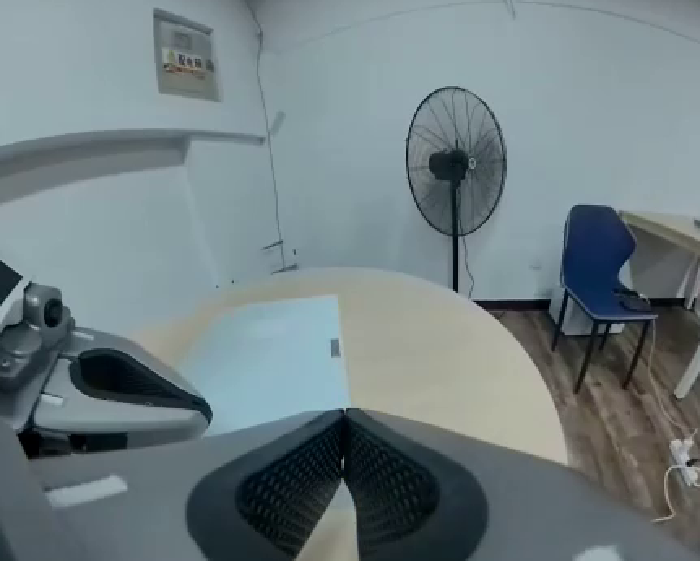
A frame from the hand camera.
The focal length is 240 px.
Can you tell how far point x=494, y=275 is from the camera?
About 159.0 cm from the camera.

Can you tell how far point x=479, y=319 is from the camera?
About 40.0 cm from the camera.

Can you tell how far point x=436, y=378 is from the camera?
About 30.8 cm from the camera.

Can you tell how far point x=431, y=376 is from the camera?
About 31.2 cm from the camera.

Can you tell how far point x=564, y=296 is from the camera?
About 106.4 cm from the camera.

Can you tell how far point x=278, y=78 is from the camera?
About 152.5 cm from the camera.

